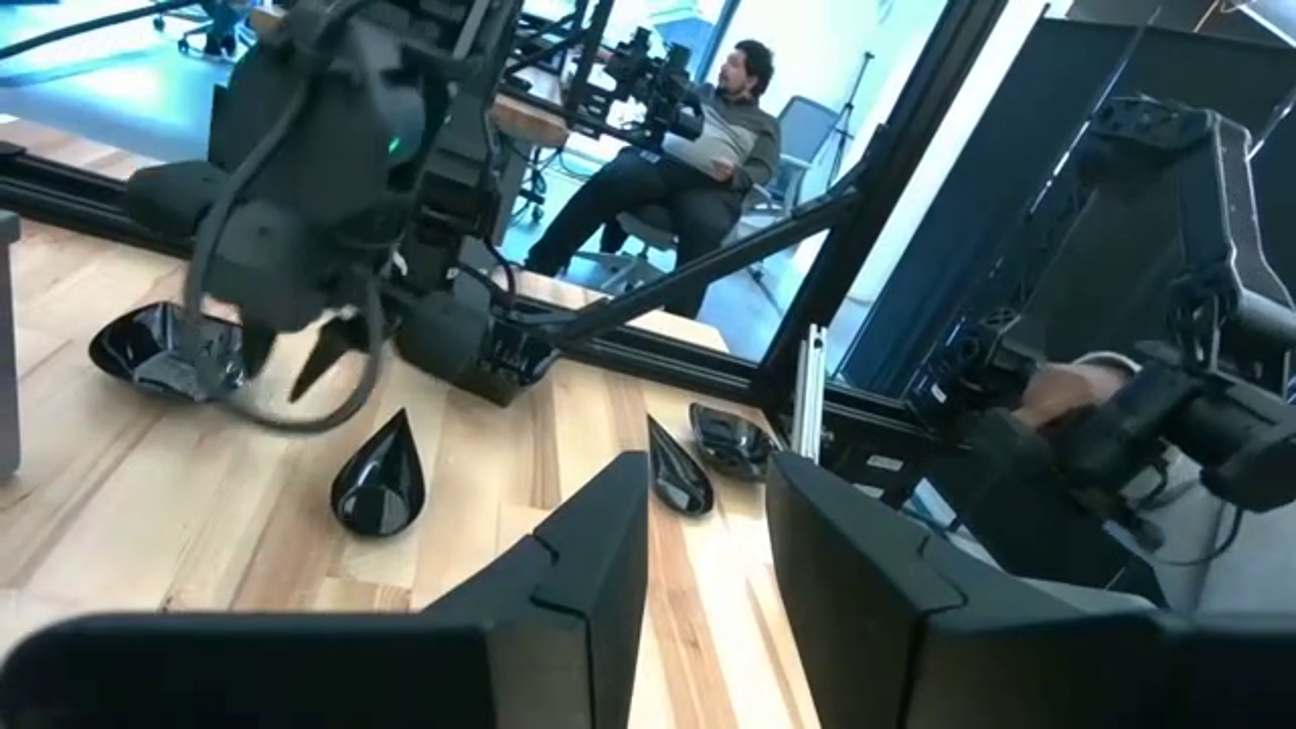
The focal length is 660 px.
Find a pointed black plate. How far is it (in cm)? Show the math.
Pixel: (379, 493)
Endpoints: (345, 525), (416, 453)
Apparent size = √((416 − 345)² + (525 − 453)²) = 101 px
Real size ≈ 5.8 cm
Depth = focal length × real size / apparent size = 660 × 5.8 / 101 = 37.9 cm
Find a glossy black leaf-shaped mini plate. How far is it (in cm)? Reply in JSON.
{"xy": [736, 444], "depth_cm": 56.5}
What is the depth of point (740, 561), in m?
0.467
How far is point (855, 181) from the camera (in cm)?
58.6
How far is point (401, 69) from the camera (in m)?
0.265
